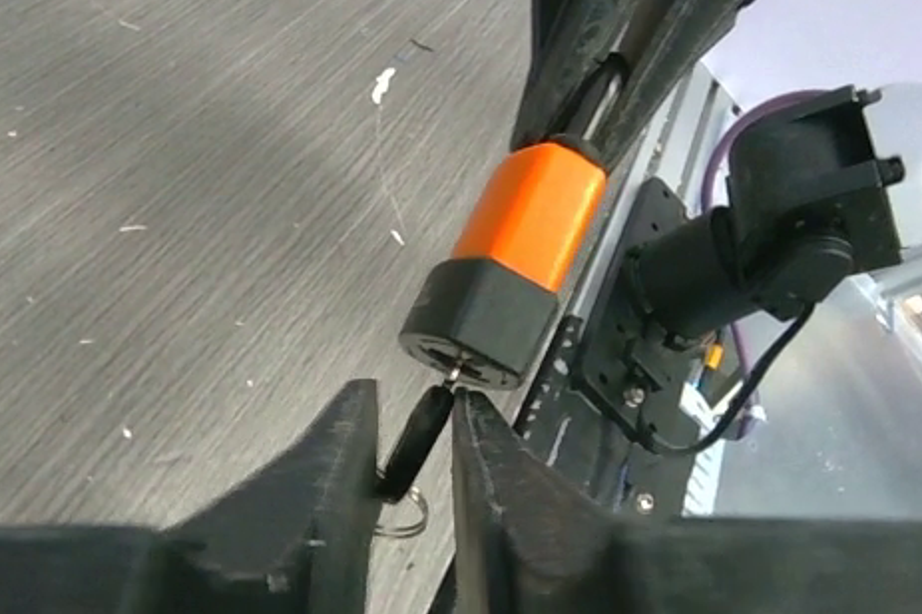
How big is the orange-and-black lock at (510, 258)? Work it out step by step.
Real span ≈ 4.5 cm
Opposite edges: (454, 373), (567, 146)
Span in the image = sqrt((567 - 454)^2 + (373 - 146)^2) = 254 px
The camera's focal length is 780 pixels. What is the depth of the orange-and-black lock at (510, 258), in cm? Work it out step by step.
Distance from the camera = focal length * real span / span in the image = 780 * 4.5 / 254 = 13.8 cm
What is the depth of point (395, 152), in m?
0.389
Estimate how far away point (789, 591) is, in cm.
3.3
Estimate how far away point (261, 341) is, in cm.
29.8
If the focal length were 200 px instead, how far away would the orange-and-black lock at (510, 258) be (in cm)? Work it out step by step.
Distance from the camera = focal length * real span / span in the image = 200 * 4.5 / 254 = 3.5 cm
